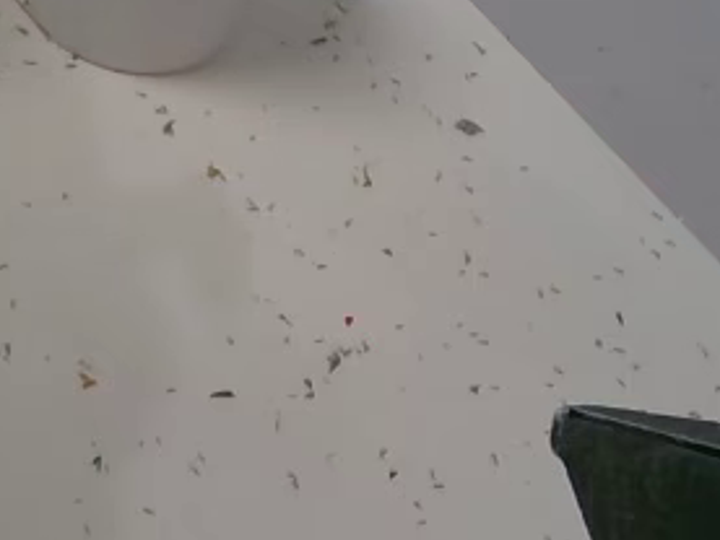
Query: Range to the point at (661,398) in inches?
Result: It's 13.9 inches away.
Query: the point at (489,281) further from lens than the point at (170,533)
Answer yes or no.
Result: yes
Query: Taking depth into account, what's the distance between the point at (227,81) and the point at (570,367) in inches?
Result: Just about 5.9 inches.
